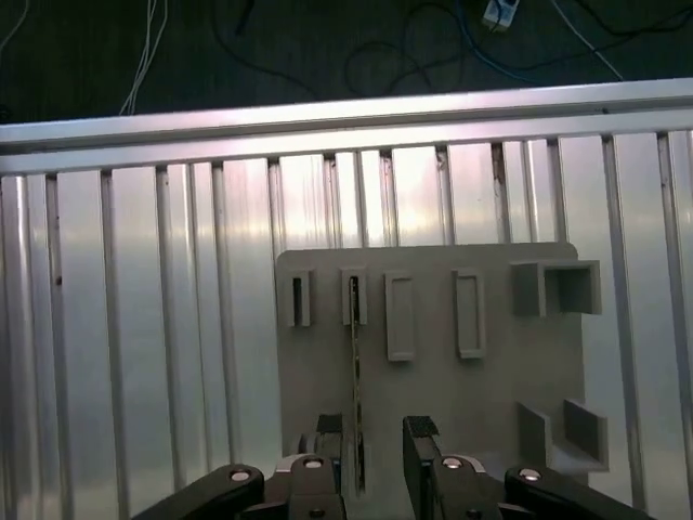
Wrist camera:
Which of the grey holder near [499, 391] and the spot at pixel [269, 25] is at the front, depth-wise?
The grey holder near [499, 391].

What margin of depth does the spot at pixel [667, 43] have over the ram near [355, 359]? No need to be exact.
0.87 meters.

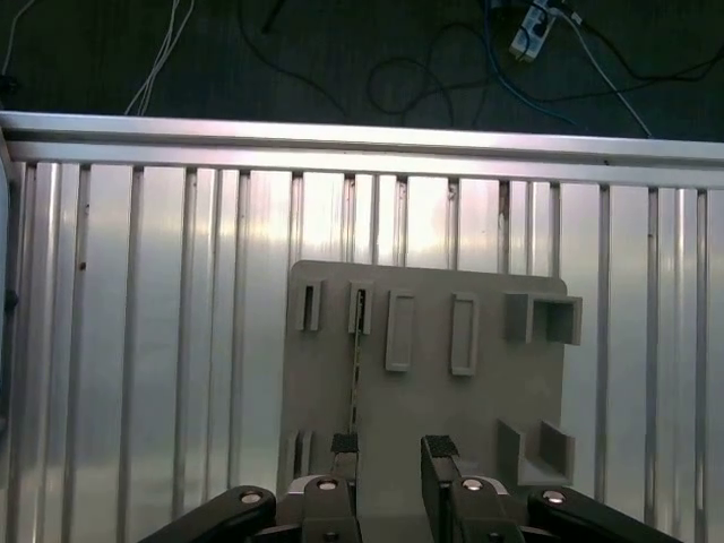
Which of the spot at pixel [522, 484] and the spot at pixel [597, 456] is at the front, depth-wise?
The spot at pixel [522, 484].

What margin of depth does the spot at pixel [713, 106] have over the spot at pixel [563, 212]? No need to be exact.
0.88 meters.

